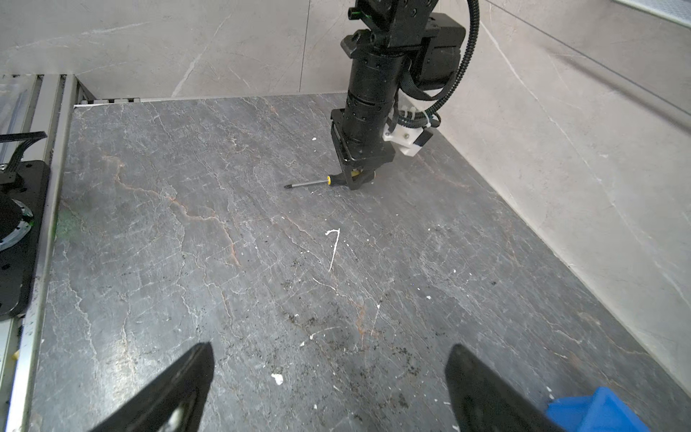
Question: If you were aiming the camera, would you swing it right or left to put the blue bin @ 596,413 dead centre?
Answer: right

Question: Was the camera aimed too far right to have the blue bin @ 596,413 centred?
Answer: no

